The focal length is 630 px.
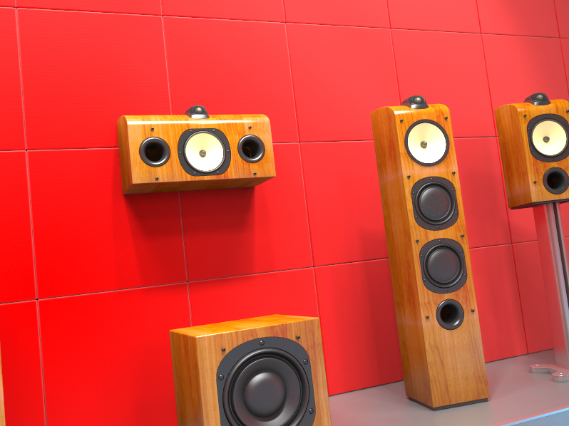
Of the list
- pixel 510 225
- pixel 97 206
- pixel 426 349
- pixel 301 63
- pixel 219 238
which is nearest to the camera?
pixel 426 349

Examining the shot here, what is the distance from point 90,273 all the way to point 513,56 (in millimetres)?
2170

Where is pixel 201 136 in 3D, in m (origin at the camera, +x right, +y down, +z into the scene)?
(-0.28, -0.26, 2.14)

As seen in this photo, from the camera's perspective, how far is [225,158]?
2.16m

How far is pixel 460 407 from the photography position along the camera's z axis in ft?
6.69

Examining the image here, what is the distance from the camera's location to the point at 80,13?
7.46 feet

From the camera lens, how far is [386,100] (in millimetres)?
2701

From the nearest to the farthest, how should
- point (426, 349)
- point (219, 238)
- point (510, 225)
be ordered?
point (426, 349) → point (219, 238) → point (510, 225)

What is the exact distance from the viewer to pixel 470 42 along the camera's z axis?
115 inches

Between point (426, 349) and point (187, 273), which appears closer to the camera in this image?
point (426, 349)

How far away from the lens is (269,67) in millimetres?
2519

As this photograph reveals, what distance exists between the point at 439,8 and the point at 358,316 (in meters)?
1.46

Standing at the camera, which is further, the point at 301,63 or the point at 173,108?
the point at 301,63

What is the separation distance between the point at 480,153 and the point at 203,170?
54.3 inches

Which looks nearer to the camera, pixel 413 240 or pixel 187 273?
pixel 413 240

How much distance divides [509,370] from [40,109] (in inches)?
79.8

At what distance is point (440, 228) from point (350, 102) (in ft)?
2.58

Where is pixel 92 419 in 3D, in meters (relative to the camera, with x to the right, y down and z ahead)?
(-0.63, 0.68, 2.13)

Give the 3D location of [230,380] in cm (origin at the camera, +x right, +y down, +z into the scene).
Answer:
(-14, 44, 168)

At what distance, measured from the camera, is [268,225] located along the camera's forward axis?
2437 millimetres

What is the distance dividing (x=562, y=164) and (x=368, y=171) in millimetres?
753

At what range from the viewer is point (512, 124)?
93.3 inches

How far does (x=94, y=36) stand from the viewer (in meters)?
2.28
